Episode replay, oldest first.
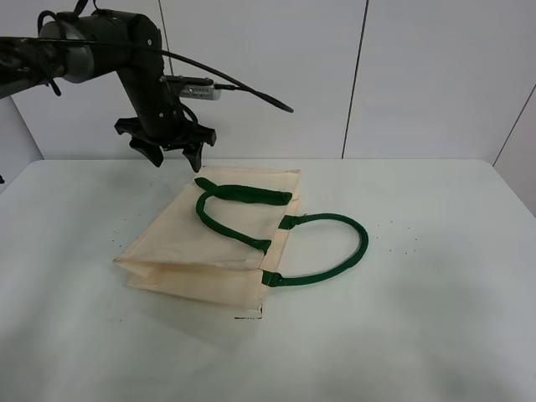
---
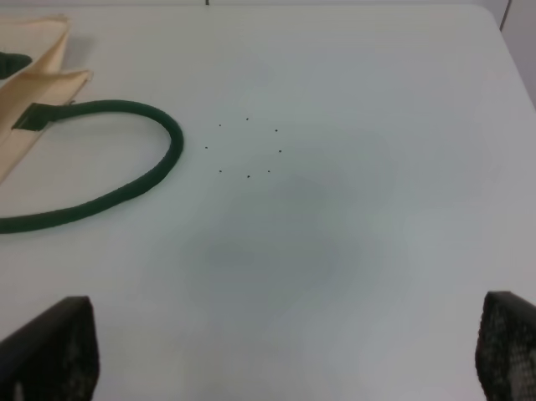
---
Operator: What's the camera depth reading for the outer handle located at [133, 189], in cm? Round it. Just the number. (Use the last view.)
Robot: 48
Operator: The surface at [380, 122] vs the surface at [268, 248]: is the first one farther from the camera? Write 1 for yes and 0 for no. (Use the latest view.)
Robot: 1
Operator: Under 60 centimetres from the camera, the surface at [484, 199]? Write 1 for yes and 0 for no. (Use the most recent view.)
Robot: 1
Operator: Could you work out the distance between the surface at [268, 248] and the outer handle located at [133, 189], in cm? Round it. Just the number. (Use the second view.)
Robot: 14
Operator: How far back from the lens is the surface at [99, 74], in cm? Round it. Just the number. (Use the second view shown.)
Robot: 60
